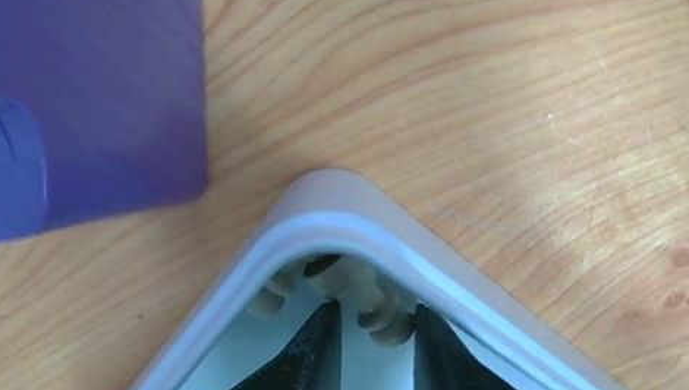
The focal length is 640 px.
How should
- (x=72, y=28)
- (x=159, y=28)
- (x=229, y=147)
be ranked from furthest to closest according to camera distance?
(x=229, y=147)
(x=159, y=28)
(x=72, y=28)

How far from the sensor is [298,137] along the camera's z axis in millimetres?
147

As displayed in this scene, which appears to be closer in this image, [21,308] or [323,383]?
[323,383]

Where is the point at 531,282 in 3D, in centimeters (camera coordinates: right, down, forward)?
(4.6, 2.1, 15.2)

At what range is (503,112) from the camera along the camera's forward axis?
14.6 cm

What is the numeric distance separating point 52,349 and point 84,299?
1.5cm

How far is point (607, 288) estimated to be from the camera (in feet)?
0.500

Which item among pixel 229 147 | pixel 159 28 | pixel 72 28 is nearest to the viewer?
pixel 72 28

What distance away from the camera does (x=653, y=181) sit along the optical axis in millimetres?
148

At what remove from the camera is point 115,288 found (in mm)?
152

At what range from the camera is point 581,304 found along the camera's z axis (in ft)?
0.502

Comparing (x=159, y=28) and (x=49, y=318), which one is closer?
(x=159, y=28)

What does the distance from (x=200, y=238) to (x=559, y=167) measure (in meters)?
0.086

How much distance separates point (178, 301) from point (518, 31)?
0.101 m

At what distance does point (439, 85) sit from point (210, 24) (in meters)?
0.052

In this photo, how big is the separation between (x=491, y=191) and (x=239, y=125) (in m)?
0.060

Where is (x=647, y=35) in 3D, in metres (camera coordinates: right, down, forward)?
(0.069, -0.036, 0.143)

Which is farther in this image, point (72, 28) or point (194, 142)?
point (194, 142)

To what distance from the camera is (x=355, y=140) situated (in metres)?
0.147

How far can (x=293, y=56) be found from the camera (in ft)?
0.473

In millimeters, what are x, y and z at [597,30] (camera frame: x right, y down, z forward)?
(57, -37, 143)

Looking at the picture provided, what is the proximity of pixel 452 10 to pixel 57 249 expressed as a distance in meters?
0.105

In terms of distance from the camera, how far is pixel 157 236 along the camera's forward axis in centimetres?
15.0
